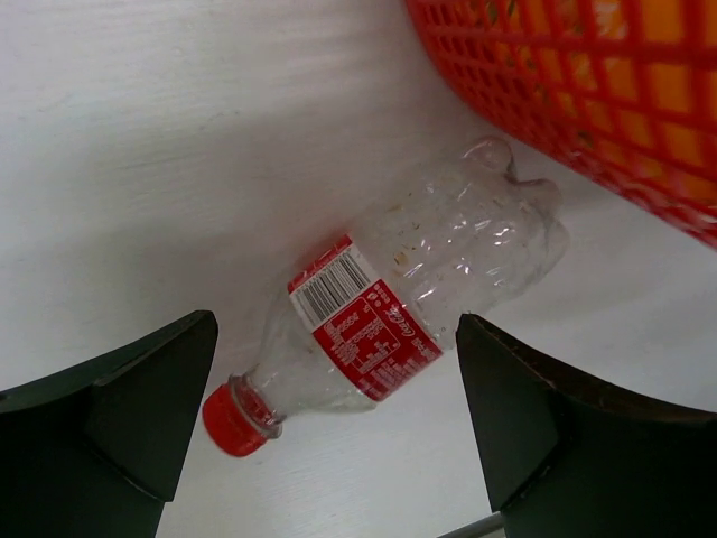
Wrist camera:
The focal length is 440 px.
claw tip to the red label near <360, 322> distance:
9 mm
